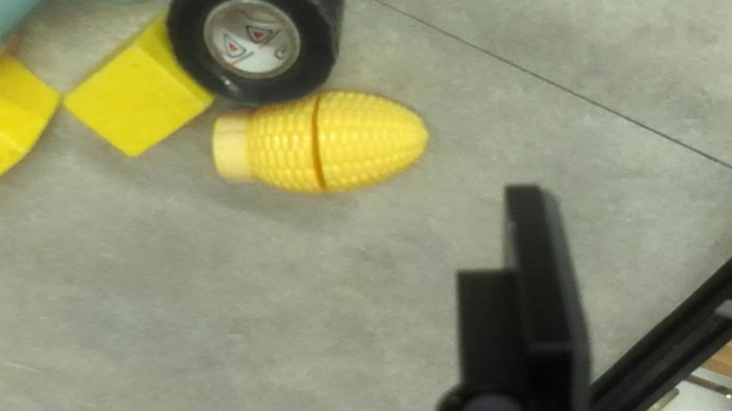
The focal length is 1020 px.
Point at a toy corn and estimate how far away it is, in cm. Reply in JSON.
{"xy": [322, 142], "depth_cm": 36.2}
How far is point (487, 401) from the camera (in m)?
0.11
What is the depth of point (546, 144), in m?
0.40
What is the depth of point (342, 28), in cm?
36.6
